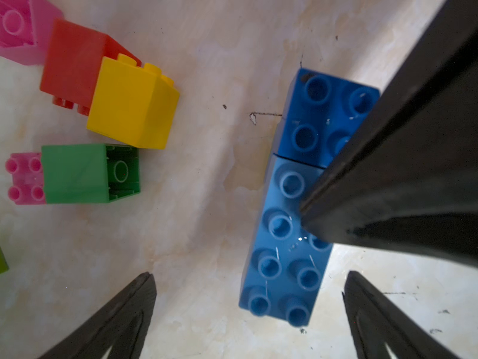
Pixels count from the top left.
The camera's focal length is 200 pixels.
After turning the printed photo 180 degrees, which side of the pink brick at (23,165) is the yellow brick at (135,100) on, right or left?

left

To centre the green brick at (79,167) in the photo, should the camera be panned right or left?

left

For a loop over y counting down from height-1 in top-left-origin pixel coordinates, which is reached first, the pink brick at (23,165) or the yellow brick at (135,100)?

the pink brick

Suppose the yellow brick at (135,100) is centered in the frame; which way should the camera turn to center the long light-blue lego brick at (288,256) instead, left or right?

right

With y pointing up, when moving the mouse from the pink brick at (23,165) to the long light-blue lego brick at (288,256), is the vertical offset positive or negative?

negative

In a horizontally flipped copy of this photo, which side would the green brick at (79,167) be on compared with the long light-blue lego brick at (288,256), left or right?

right

